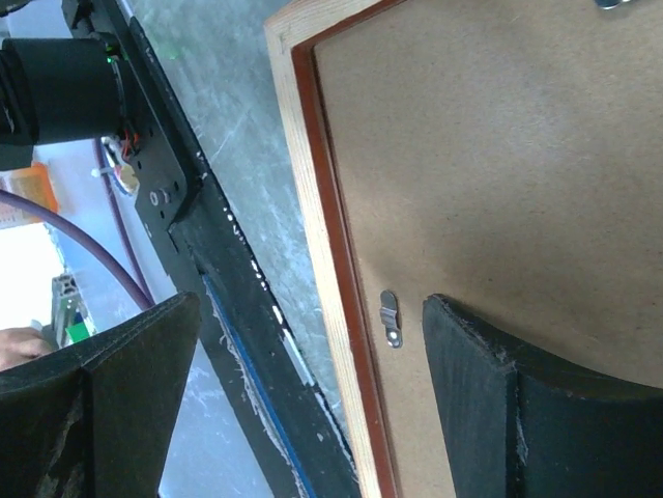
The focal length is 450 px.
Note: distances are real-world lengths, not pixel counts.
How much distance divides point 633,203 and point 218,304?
24.9 cm

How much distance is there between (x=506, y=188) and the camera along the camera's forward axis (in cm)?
12.3

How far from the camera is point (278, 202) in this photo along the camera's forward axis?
0.733ft

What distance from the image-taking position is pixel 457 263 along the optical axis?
14.2cm

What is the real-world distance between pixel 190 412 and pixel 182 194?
23.7 centimetres

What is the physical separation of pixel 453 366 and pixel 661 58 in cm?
8.1

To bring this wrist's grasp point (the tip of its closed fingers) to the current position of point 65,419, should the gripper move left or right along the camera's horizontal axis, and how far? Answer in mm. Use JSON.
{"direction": "left", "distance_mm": 37}

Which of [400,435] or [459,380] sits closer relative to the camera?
[459,380]

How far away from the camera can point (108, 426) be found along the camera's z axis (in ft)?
0.29

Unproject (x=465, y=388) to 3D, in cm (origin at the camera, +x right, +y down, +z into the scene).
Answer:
(3.1, 3.2, 10.4)

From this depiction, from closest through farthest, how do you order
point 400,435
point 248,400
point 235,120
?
point 400,435 → point 235,120 → point 248,400

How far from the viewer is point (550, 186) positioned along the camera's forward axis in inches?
4.50

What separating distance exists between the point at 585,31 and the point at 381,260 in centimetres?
9.4

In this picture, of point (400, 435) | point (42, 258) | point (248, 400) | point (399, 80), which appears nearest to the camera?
point (399, 80)

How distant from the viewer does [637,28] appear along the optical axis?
0.09m

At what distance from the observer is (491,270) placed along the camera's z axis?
0.439ft

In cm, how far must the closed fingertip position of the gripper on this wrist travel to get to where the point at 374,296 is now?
3.5

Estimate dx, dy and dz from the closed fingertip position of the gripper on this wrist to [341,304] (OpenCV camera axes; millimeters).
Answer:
(11, 4, 28)

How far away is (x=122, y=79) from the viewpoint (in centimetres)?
27.9

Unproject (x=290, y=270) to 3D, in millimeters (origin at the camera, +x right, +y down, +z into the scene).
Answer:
(-21, 11, 232)

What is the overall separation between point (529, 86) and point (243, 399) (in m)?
0.27

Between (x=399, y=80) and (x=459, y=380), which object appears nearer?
(x=459, y=380)

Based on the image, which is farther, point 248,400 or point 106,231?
point 106,231

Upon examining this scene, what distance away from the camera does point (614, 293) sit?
0.11 meters

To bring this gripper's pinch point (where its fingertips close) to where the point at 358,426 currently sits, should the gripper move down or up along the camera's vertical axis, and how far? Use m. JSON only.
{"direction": "down", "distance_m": 0.058}

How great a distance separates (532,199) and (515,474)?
2.75 inches

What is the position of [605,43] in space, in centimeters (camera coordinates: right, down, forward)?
(6.0, -4.5, 9.7)
